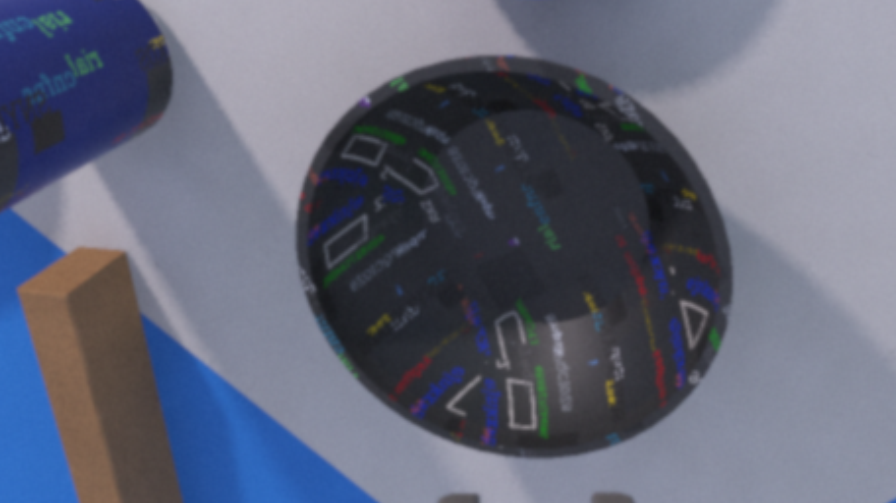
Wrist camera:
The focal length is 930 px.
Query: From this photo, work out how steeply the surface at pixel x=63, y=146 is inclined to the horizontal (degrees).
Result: 90
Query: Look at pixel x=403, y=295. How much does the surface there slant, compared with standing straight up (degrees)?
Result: 36
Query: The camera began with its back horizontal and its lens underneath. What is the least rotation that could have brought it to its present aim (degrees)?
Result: 31
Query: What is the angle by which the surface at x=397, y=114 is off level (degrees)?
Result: 62
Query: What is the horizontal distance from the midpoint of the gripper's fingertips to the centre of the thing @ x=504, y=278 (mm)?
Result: 35
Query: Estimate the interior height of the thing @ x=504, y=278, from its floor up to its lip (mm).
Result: 37
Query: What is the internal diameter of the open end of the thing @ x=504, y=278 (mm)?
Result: 112
